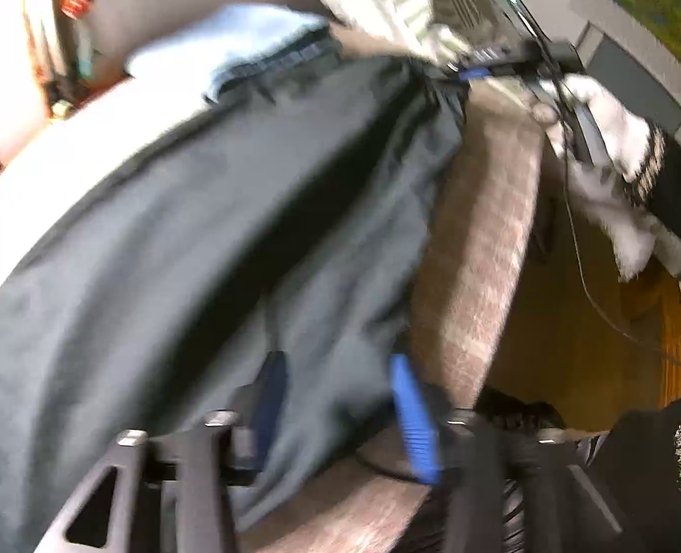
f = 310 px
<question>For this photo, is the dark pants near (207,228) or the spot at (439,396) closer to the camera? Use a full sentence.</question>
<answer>For the dark pants near (207,228) versus the spot at (439,396), closer to the camera is the spot at (439,396).</answer>
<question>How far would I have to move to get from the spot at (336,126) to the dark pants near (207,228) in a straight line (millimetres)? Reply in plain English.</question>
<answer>Straight-line distance, the spot at (336,126) to the dark pants near (207,228): 131 millimetres.</answer>
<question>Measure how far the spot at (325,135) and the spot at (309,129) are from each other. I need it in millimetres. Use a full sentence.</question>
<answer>The distance of the spot at (325,135) from the spot at (309,129) is about 16 millimetres.</answer>
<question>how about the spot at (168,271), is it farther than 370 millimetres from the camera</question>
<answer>No</answer>
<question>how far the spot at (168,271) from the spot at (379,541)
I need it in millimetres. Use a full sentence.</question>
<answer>The segment joining the spot at (168,271) and the spot at (379,541) has a length of 202 millimetres.</answer>
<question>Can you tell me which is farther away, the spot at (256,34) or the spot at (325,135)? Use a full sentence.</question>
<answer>Of the pair the spot at (256,34) and the spot at (325,135), the one farther out is the spot at (256,34).</answer>
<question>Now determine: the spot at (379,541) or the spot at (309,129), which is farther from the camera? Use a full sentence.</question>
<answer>Of the spot at (379,541) and the spot at (309,129), the one with the larger depth is the spot at (309,129).</answer>
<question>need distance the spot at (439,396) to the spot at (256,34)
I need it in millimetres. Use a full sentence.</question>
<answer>The straight-line distance between the spot at (439,396) and the spot at (256,34) is 494 millimetres.</answer>
